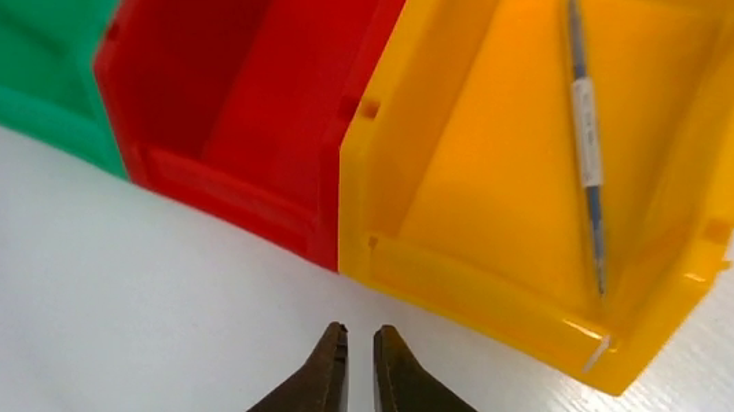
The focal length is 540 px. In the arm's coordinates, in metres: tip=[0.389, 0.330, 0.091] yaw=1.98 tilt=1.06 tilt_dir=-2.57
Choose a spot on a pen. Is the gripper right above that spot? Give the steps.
Pen: pixel (583, 85)
Going straight down, the gripper lands at: (427, 347)
Gap right in the picture ≈ 0.074 m
Gap up in the picture ≈ 0.111 m
Picture right, in the arm's axes = (cos(yaw), sin(yaw)) = (cos(1.98), sin(1.98)) = (-0.398, 0.917)
Picture up, in the arm's axes = (-sin(yaw), cos(yaw)) = (-0.917, -0.398)
Move = gap right · picture right + gap up · picture up = 0.074 · (-0.398, 0.917) + 0.111 · (-0.917, -0.398) = (-0.131, 0.024) m
New position = tip + move = (0.389, 0.330) + (-0.131, 0.024) = (0.258, 0.354) m
Length of the move = √((-0.131)² + 0.024²) = 0.133 m
Lined up (within 0.02 m)? 0.133 ≥ 0.02, so no
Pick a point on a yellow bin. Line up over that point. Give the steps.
Yellow bin: pixel (463, 216)
Going straight down, the gripper lands at: (427, 347)
Gap right in the picture ≈ 0.019 m
Gap up in the picture ≈ 0.059 m
Picture right, in the arm's axes = (cos(yaw), sin(yaw)) = (cos(1.98), sin(1.98)) = (-0.398, 0.917)
Picture up, in the arm's axes = (-sin(yaw), cos(yaw)) = (-0.917, -0.398)
Move = gap right · picture right + gap up · picture up = 0.019 · (-0.398, 0.917) + 0.059 · (-0.917, -0.398) = (-0.062, -0.006) m
New position = tip + move = (0.389, 0.330) + (-0.062, -0.006) = (0.327, 0.324) m
Length of the move = √((-0.062)² + (-0.006)²) = 0.062 m
Lined up before moving (within 0.02 m)? 0.062 ≥ 0.02, so no
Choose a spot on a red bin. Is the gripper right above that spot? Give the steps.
Red bin: pixel (246, 37)
Going straight down, the gripper lands at: (427, 347)
Gap right in the picture ≈ -0.090 m
Gap up in the picture ≈ 0.165 m
Picture right, in the arm's axes = (cos(yaw), sin(yaw)) = (cos(1.98), sin(1.98)) = (-0.398, 0.917)
Picture up, in the arm's axes = (-sin(yaw), cos(yaw)) = (-0.917, -0.398)
Move = gap right · picture right + gap up · picture up = -0.090 · (-0.398, 0.917) + 0.165 · (-0.917, -0.398) = (-0.115, -0.148) m
New position = tip + move = (0.389, 0.330) + (-0.115, -0.148) = (0.274, 0.182) m
Length of the move = √((-0.115)² + (-0.148)²) = 0.187 m
Lined up (within 0.02 m)? 0.187 ≥ 0.02, so no
